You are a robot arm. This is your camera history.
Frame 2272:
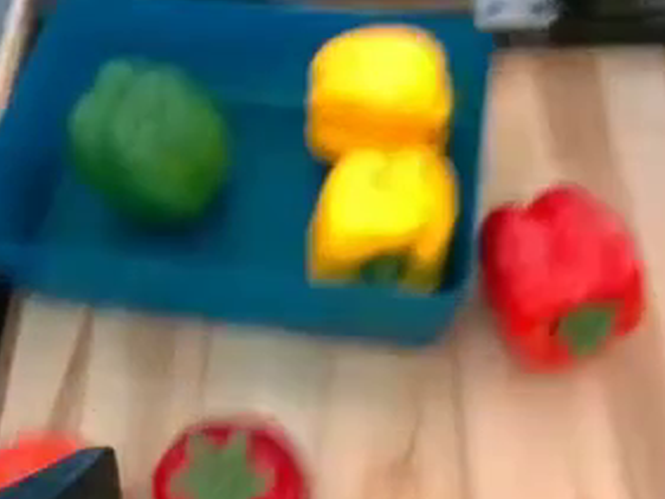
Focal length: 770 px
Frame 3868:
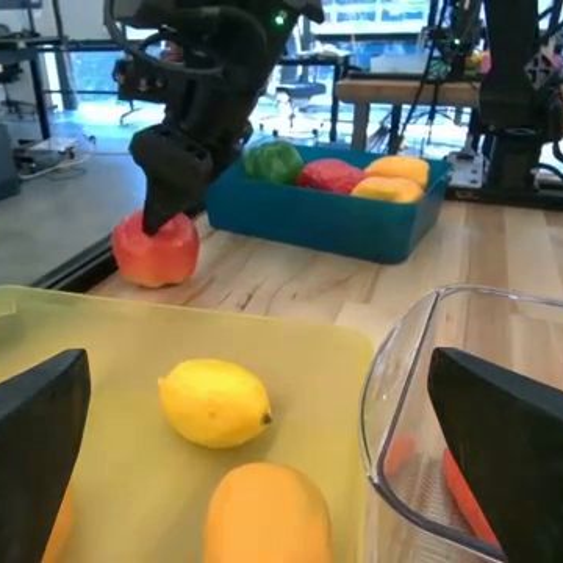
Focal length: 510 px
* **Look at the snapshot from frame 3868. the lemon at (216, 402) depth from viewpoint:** 0.273 m.
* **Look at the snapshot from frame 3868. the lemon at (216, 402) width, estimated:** 0.062 m.
